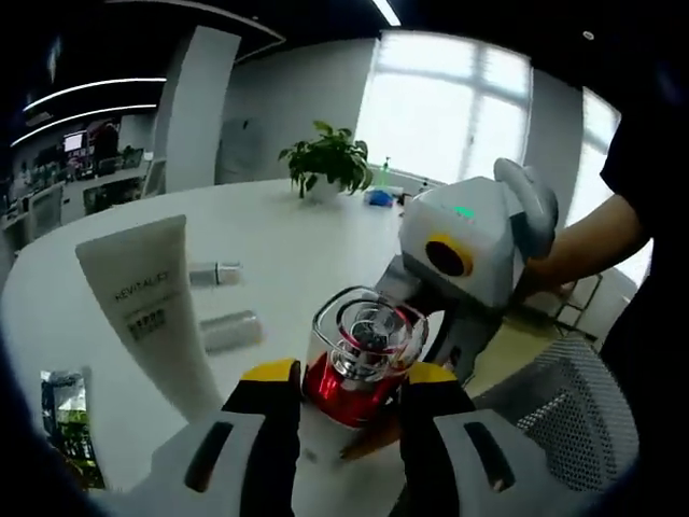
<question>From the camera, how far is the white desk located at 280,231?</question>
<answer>59.9 cm.</answer>
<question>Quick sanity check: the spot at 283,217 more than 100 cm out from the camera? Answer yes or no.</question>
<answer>no</answer>
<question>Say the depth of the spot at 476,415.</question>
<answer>5.4 cm, roughly.</answer>
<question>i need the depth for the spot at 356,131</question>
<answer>Around 228.2 cm.</answer>
